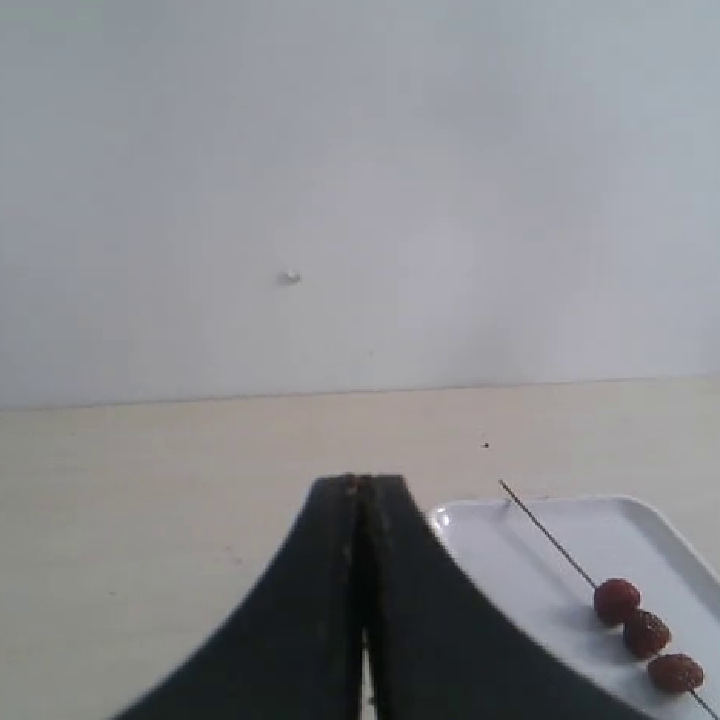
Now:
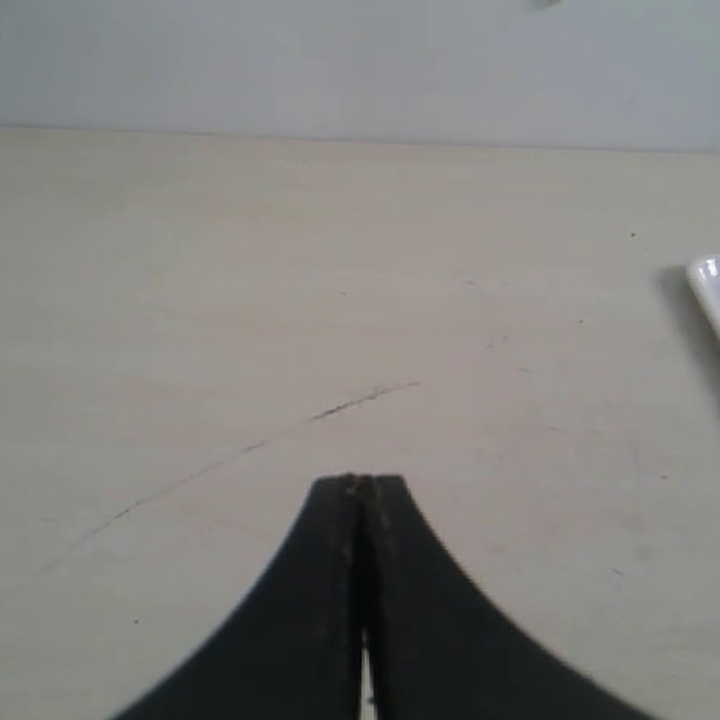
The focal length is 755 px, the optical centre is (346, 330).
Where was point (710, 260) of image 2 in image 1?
[442, 509]
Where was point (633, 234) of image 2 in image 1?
hidden
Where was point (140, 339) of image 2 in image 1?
out of view
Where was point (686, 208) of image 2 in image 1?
[421, 449]
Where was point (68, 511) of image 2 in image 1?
out of view
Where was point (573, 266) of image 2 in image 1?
hidden
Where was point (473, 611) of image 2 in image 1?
on the gripper
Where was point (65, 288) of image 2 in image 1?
out of view
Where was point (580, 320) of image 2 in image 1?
hidden
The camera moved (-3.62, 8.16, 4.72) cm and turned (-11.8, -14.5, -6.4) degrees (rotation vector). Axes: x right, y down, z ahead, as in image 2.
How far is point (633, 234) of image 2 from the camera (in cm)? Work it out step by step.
Same point in image 1: hidden, so can't triangulate
Estimated depth ≈ 56.0 cm
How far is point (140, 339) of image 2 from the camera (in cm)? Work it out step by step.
Same point in image 1: out of view, so can't triangulate
Estimated depth ≈ 43.5 cm
